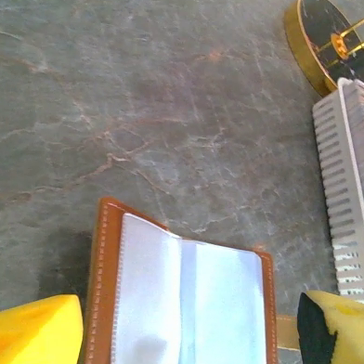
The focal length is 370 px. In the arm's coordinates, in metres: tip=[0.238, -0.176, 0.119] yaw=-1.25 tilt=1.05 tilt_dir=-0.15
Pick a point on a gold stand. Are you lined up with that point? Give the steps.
Gold stand: pixel (327, 41)
Spot straight below the gripper: (46, 327)
Error right in the image ≈ 0.268 m
Error up in the image ≈ 0.316 m
Image right, in the arm's axes = (cos(yaw), sin(yaw)) = (cos(-1.25), sin(-1.25)) = (0.315, -0.949)
Image up, in the arm's axes = (-sin(yaw), cos(yaw)) = (0.949, 0.315)
Move = error right × image right + error up × image up = 0.268 × (0.315, -0.949) + 0.316 × (0.949, 0.315) = (0.384, -0.155) m
New position = tip + move = (0.238, -0.176) + (0.384, -0.155) = (0.622, -0.331) m
Length of the move = √(0.384² + (-0.155)²) = 0.414 m
Lined up (within 0.02 m)? 0.414 ≥ 0.02, so no
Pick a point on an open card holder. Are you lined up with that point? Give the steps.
Open card holder: pixel (183, 315)
Spot straight below the gripper: (46, 327)
Error right in the image ≈ 0.072 m
Error up in the image ≈ 0.008 m
Image right, in the arm's axes = (cos(yaw), sin(yaw)) = (cos(-1.25), sin(-1.25)) = (0.315, -0.949)
Image up, in the arm's axes = (-sin(yaw), cos(yaw)) = (0.949, 0.315)
Move = error right × image right + error up × image up = 0.072 × (0.315, -0.949) + 0.008 × (0.949, 0.315) = (0.030, -0.066) m
New position = tip + move = (0.238, -0.176) + (0.030, -0.066) = (0.268, -0.242) m
Length of the move = √(0.030² + (-0.066)²) = 0.072 m
Lined up (within 0.02 m)? 0.072 ≥ 0.02, so no
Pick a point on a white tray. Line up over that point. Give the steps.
White tray: pixel (334, 175)
Spot straight below the gripper: (46, 327)
Error right in the image ≈ 0.239 m
Error up in the image ≈ 0.136 m
Image right, in the arm's axes = (cos(yaw), sin(yaw)) = (cos(-1.25), sin(-1.25)) = (0.315, -0.949)
Image up, in the arm's axes = (-sin(yaw), cos(yaw)) = (0.949, 0.315)
Move = error right × image right + error up × image up = 0.239 × (0.315, -0.949) + 0.136 × (0.949, 0.315) = (0.204, -0.184) m
New position = tip + move = (0.238, -0.176) + (0.204, -0.184) = (0.442, -0.360) m
Length of the move = √(0.204² + (-0.184)²) = 0.275 m
Lined up to begin with (within 0.02 m)? 0.275 ≥ 0.02, so no
